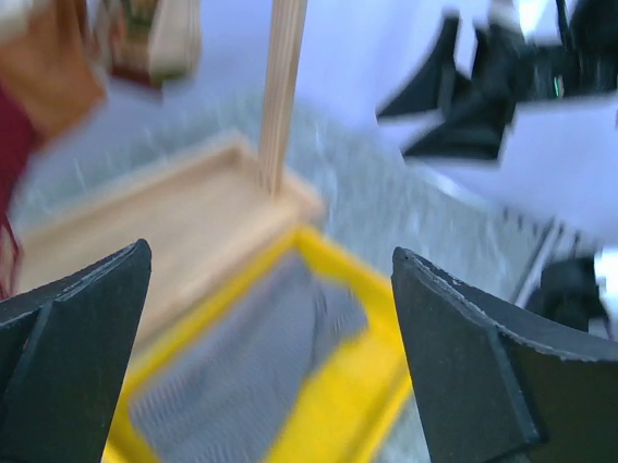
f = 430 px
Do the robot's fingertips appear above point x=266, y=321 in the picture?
yes
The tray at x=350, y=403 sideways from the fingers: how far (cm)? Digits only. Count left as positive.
-8.2
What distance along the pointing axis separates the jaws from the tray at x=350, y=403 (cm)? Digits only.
6.1
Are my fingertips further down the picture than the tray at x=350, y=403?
no
